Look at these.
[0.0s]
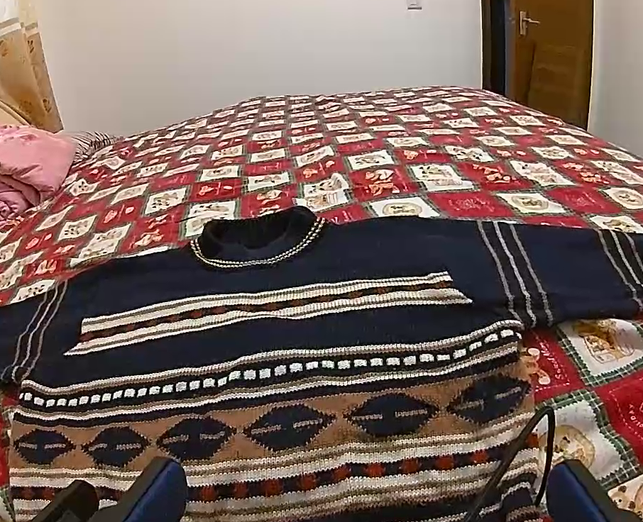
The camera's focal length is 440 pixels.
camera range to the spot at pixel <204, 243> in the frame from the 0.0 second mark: 52.1 cm.
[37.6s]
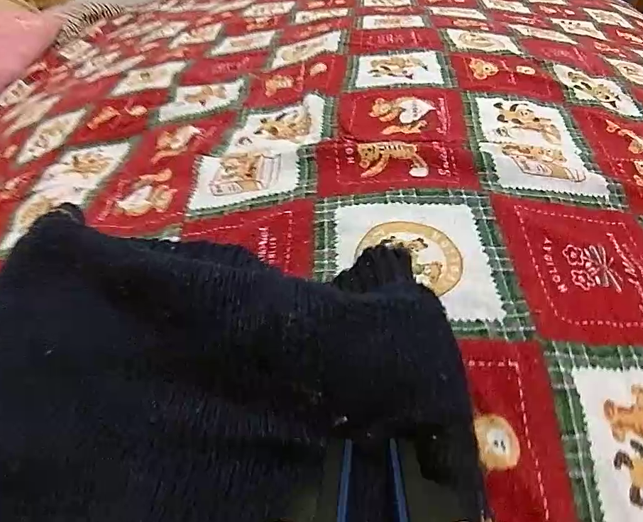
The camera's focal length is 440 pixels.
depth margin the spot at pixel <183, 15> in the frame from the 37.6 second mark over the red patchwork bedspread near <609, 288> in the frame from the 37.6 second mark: 58.6 cm.
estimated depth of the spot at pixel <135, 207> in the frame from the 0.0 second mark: 77.2 cm.
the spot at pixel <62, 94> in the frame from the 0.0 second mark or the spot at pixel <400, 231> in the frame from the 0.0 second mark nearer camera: The spot at pixel <400, 231> in the frame from the 0.0 second mark.
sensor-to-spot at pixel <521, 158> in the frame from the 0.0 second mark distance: 76.3 cm.
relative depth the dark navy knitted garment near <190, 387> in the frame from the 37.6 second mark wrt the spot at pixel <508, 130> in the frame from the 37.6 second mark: -17.0 cm.
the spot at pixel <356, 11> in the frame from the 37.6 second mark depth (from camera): 56.4 cm.
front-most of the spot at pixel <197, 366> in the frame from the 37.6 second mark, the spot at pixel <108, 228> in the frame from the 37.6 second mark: The spot at pixel <197, 366> in the frame from the 37.6 second mark.
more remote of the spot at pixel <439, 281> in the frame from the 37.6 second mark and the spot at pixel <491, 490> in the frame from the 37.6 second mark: The spot at pixel <439, 281> in the frame from the 37.6 second mark.
